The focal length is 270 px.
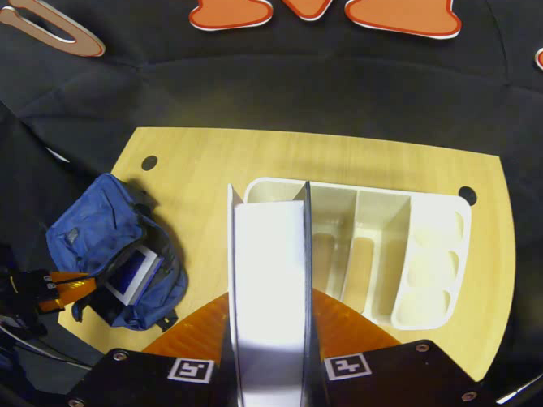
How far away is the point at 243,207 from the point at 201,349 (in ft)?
0.267

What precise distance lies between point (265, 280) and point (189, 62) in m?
0.466

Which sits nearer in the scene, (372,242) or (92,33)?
(92,33)

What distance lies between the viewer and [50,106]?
53.4 centimetres

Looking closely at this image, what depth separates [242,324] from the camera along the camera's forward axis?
0.379ft

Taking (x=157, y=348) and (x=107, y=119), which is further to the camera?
(x=107, y=119)

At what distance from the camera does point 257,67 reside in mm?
404

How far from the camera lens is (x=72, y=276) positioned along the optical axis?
0.333 metres

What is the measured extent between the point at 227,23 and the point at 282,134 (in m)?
0.410

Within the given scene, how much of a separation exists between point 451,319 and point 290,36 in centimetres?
69.8

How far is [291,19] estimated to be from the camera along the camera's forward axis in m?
0.271

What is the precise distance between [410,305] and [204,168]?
598 mm

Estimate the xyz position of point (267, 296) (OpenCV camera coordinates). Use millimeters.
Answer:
(-2, 52, 120)

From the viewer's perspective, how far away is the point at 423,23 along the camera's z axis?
211 millimetres

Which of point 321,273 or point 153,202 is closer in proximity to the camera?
point 321,273

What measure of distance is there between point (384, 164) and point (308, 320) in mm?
572

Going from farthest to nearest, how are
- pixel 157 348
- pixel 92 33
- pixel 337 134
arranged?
pixel 337 134, pixel 92 33, pixel 157 348

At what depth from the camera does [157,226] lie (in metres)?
0.562

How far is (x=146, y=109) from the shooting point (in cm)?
64.2

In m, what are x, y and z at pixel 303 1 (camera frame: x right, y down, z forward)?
(0.044, -0.283, 0.227)

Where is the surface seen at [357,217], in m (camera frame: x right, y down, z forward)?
(0.163, 0.033, 0.474)

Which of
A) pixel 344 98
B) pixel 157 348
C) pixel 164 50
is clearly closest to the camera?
pixel 157 348

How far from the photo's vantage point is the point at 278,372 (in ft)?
0.341
